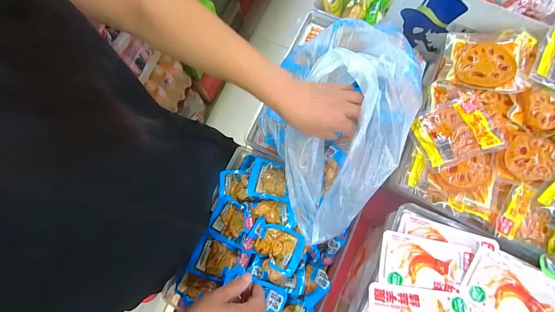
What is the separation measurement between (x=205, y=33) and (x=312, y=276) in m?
0.39

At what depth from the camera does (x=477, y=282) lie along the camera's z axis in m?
0.35

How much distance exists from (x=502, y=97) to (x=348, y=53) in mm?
234

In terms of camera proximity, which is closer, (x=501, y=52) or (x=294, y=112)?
(x=294, y=112)

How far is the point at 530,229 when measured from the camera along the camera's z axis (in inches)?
15.01

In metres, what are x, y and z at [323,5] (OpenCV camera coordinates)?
(0.098, -0.320, 0.594)

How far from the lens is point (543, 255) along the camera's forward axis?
377 millimetres

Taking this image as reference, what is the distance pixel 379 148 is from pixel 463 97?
0.503ft

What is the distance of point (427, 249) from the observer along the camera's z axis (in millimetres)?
371

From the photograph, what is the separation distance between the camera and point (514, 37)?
402 millimetres

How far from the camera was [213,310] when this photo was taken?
332 mm

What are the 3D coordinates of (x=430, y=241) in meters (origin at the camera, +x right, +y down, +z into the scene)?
(0.206, 0.115, 0.376)

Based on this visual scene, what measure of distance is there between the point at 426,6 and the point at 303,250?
0.44 meters

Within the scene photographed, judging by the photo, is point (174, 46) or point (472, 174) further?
point (472, 174)

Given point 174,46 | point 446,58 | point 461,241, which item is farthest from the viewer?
point 446,58

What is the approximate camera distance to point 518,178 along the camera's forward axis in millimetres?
381

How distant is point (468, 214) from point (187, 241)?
41.1 cm

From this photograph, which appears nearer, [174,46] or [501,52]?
[174,46]

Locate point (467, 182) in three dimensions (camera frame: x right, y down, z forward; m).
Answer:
(0.258, 0.036, 0.380)

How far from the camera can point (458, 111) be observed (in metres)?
0.40

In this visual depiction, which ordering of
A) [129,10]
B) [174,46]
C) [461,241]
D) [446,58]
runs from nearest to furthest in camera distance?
[129,10]
[174,46]
[461,241]
[446,58]

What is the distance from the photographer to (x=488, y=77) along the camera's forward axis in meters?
0.40

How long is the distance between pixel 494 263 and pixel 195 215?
0.42 meters
